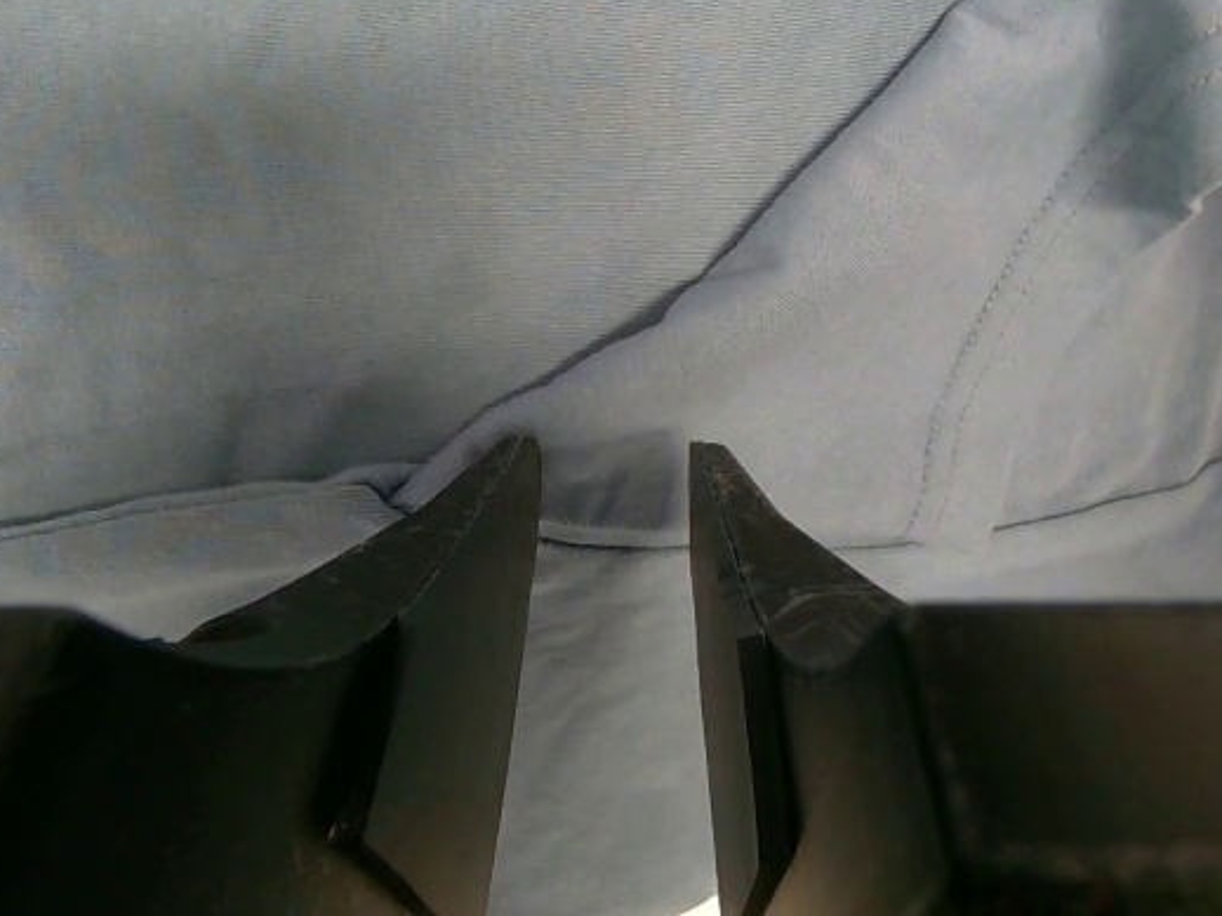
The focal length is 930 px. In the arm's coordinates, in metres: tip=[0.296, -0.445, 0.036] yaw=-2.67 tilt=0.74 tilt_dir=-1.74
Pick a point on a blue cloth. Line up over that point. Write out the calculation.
Blue cloth: at (328, 149)
Spot straight below the gripper: (577, 436)
Gap right in the picture ≈ -0.037 m
Gap up in the picture ≈ 0.050 m
Picture right, in the arm's axes = (cos(yaw), sin(yaw)) = (cos(-2.67), sin(-2.67)) = (-0.891, -0.454)
Picture up, in the arm's axes = (-sin(yaw), cos(yaw)) = (0.454, -0.891)
Move = gap right * picture right + gap up * picture up = -0.037 * (-0.891, -0.454) + 0.050 * (0.454, -0.891) = (0.056, -0.028) m
Goal = tip + move = (0.296, -0.445) + (0.056, -0.028) = (0.352, -0.473) m
Length of the move = sqrt(0.056^2 + (-0.028)^2) = 0.063 m
Already lined up (within 0.02 m)? 0.063 >= 0.02, so no
